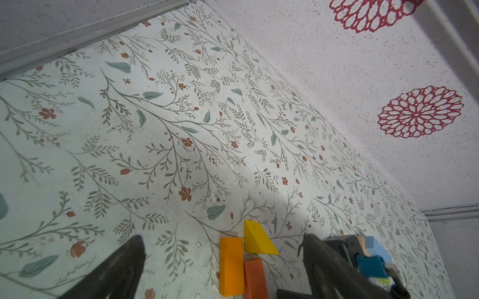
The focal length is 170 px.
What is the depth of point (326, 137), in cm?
51.5
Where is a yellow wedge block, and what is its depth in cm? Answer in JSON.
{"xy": [258, 244], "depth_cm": 22.1}
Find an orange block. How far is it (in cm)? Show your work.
Pixel: (232, 274)
Edge pixels: (219, 266), (243, 266)
Span in pixels = 243 - 219 = 24 px
Real span ≈ 3.1 cm
Distance = focal length · real span / span in pixels = 170 · 3.1 / 24 = 22.0 cm
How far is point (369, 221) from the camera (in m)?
0.443
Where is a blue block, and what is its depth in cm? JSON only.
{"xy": [375, 248], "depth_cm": 35.6}
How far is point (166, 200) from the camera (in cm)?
21.7
